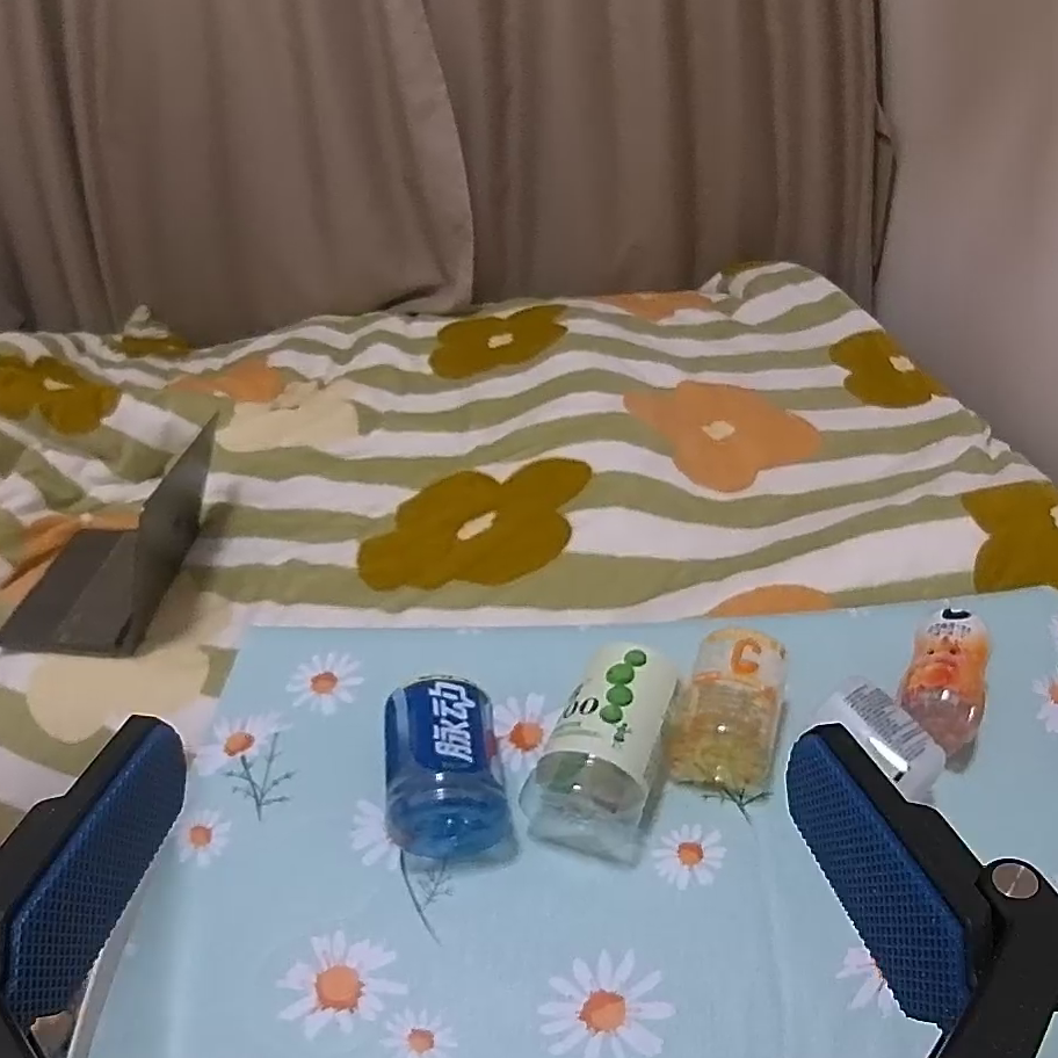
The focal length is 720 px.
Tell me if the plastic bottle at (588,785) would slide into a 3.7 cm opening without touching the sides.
no
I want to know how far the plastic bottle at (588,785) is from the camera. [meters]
0.343
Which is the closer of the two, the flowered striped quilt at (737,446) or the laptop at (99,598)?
laptop
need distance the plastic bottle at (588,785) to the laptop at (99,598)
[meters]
0.760
